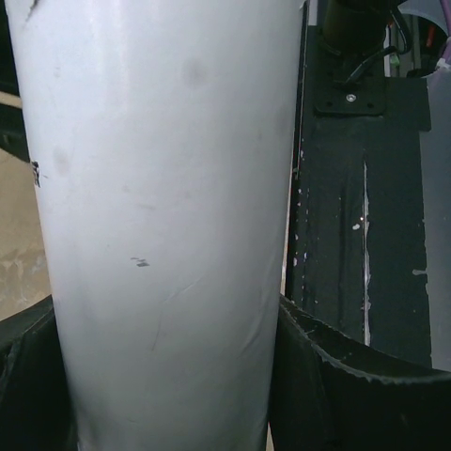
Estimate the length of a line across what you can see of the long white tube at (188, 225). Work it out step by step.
Actual span ~ 5.4 cm
Endpoints: (42, 225), (284, 225)
Span in pixels = 284 - 42 = 242 px
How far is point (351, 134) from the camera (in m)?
0.37
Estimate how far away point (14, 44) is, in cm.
7.0
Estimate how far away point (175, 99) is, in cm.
6.2
